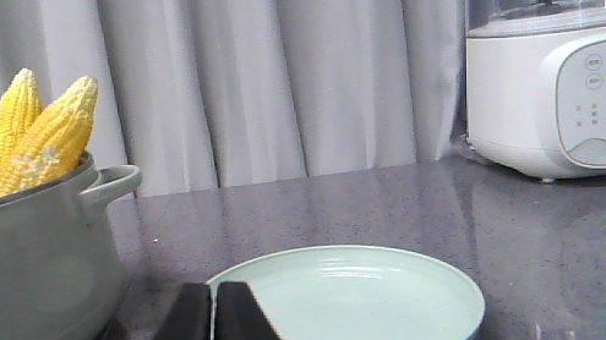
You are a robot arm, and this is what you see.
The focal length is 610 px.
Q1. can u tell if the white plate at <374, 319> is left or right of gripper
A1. right

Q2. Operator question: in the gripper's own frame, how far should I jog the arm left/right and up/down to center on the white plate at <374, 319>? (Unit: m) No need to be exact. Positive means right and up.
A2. [0.11, -0.17]

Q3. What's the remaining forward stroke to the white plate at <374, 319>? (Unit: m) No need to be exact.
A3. 0.26

